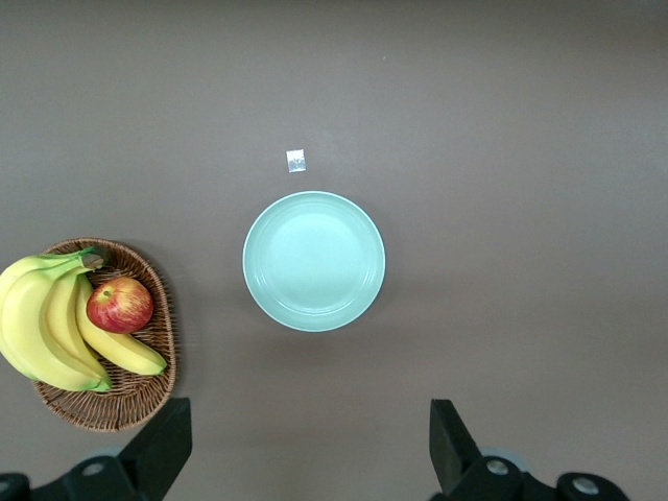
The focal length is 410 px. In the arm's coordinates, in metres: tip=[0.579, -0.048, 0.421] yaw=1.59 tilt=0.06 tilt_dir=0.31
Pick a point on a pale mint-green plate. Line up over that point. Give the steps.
Pale mint-green plate: pixel (314, 253)
Spot straight below the gripper: (324, 255)
Offset right in the picture ≈ -0.015 m
Offset up in the picture ≈ 0.003 m
Picture right, in the arm's axes = (cos(yaw), sin(yaw)) = (cos(1.59), sin(1.59)) = (-0.019, 1.000)
Picture up, in the arm's axes = (-sin(yaw), cos(yaw)) = (-1.000, -0.019)
Move = offset right * picture right + offset up * picture up = -0.015 * (-0.019, 1.000) + 0.003 * (-1.000, -0.019) = (-0.003, -0.015) m
New position = tip + move = (0.579, -0.048) + (-0.003, -0.015) = (0.576, -0.063) m
Distance to move = sqrt((-0.003)^2 + (-0.015)^2) = 0.015 m
Lined up to begin with (within 0.02 m)? 0.015 < 0.02, so yes
